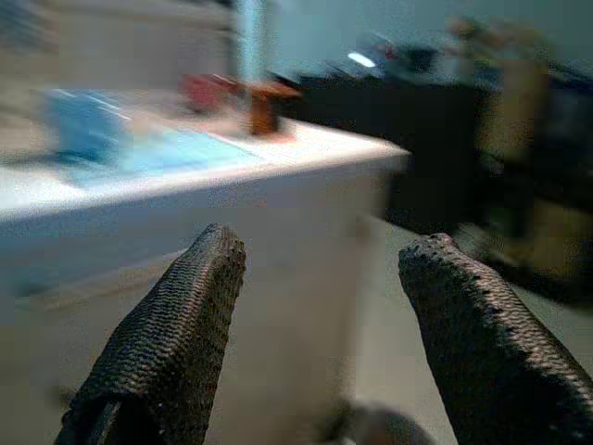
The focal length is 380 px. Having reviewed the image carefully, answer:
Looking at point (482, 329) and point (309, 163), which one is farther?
point (309, 163)

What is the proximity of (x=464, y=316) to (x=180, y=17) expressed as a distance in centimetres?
97.9

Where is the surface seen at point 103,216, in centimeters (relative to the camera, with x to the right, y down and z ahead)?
(-17.8, 0.0, 34.6)

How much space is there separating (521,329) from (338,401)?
35.22 inches

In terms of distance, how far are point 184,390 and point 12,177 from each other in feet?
1.339

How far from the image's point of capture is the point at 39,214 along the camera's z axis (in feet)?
1.022

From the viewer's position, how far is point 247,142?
0.557 m

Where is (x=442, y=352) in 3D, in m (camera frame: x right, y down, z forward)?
(0.031, 0.029, 0.079)

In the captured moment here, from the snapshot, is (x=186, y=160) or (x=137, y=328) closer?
(x=137, y=328)

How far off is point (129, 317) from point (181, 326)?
1.1 cm

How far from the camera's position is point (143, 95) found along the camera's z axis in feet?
2.859

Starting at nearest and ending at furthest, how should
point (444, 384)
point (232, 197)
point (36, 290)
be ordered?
point (444, 384) < point (36, 290) < point (232, 197)

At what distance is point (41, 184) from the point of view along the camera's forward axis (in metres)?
0.355

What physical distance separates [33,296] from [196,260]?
0.332 metres

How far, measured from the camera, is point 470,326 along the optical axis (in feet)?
0.225

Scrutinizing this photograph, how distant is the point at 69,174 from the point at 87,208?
73 millimetres

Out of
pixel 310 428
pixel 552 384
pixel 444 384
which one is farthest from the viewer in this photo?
pixel 310 428

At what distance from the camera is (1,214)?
0.973 feet

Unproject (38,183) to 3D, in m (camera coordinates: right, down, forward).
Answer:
(-0.247, -0.032, 0.357)

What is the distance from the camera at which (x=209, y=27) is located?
912mm

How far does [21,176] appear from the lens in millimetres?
371

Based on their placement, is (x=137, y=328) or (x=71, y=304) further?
(x=71, y=304)

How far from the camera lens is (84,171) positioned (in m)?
0.390
